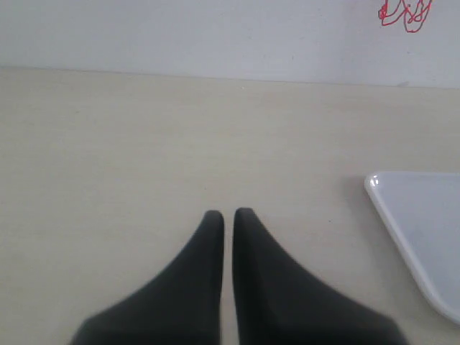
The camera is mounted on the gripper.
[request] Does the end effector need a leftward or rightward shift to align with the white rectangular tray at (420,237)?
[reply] With the gripper as reference, the white rectangular tray at (420,237) sits to the right.
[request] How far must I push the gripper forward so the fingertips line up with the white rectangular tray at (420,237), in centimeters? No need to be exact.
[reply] In the pointing direction, the distance still to close between the jaws and the white rectangular tray at (420,237) is 21 cm.
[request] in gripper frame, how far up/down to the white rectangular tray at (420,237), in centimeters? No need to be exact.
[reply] In gripper coordinates, the vertical correction needed to align with the white rectangular tray at (420,237) is 13 cm down.
